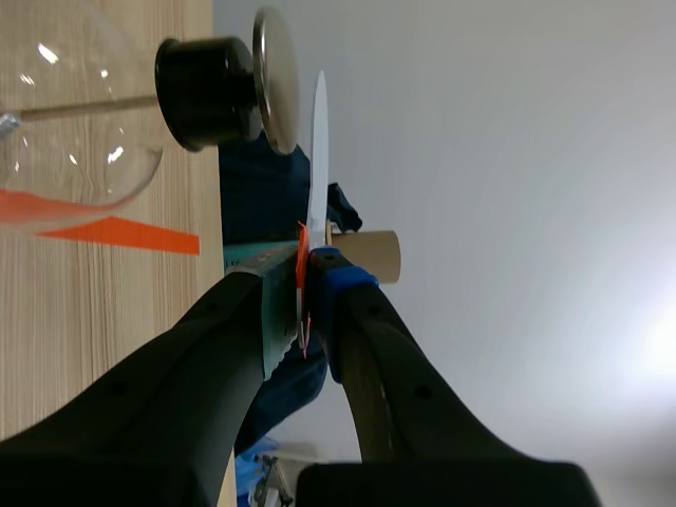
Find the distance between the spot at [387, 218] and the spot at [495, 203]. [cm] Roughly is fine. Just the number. 28
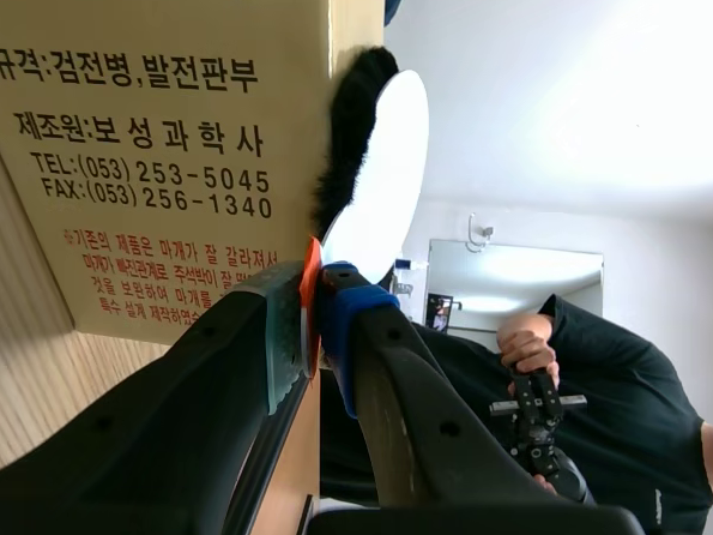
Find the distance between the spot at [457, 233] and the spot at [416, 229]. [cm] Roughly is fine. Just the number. 23
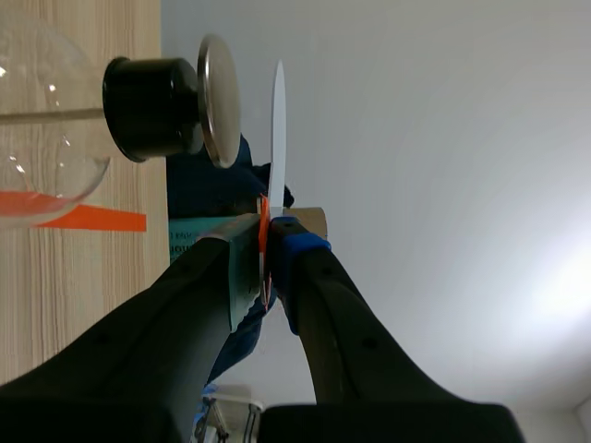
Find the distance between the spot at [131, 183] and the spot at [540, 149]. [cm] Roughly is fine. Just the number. 111
